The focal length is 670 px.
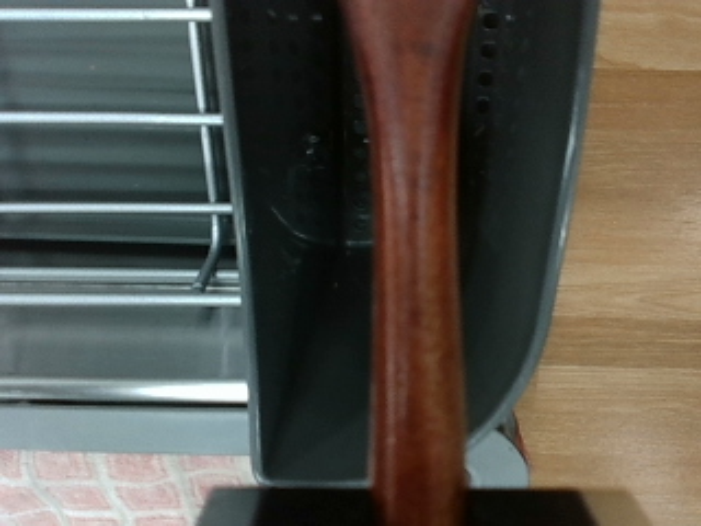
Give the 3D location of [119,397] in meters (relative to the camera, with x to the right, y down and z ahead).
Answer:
(-0.062, 0.035, 0.172)

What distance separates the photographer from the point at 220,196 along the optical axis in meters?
0.227

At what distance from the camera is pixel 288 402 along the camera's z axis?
0.508ft

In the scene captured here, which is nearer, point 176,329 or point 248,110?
point 248,110

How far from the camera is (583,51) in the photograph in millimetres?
96

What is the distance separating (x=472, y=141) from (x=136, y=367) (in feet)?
0.375

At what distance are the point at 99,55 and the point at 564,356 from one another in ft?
0.743

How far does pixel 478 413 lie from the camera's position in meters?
0.131

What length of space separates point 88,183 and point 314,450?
14.3 cm

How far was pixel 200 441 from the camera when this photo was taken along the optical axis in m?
0.179

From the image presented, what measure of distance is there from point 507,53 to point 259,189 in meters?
0.092

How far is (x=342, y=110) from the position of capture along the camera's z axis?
0.207m

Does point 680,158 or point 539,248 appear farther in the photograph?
point 680,158

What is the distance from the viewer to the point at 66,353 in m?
0.182

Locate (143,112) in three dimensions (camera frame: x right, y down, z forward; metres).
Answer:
(-0.068, -0.046, 0.210)

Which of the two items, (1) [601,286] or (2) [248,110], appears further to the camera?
(1) [601,286]

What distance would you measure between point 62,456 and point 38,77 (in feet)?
0.398

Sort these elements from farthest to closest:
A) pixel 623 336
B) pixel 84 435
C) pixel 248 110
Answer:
pixel 623 336 → pixel 84 435 → pixel 248 110

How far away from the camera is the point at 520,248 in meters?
0.135

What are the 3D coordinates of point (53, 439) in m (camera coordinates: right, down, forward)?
(-0.082, 0.047, 0.180)

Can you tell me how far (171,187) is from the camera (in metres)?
0.236

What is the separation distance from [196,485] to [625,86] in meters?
0.207

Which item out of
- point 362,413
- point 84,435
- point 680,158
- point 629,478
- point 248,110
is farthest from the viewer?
point 629,478
